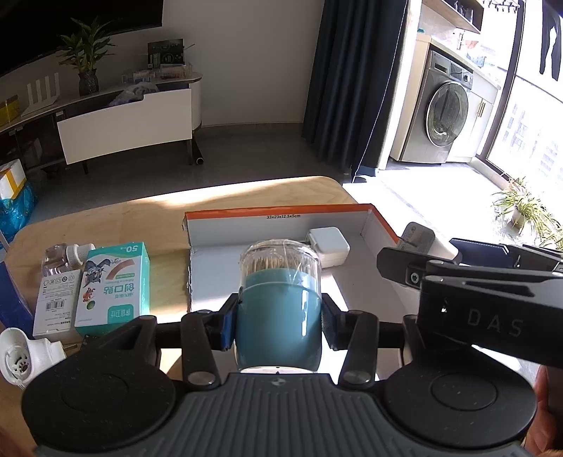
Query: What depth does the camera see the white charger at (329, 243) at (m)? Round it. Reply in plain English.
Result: The white charger at (329, 243) lies at roughly 0.25 m from the camera.
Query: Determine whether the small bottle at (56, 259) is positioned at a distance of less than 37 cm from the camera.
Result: Yes
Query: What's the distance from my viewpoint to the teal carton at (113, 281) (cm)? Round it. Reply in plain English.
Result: The distance from the camera to the teal carton at (113, 281) is 18 cm.
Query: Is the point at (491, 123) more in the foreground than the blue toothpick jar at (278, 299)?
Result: No
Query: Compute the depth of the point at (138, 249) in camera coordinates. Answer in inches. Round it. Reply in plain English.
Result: Looking through the camera, the point at (138, 249) is about 8 in away.
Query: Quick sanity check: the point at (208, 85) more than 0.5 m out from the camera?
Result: Yes
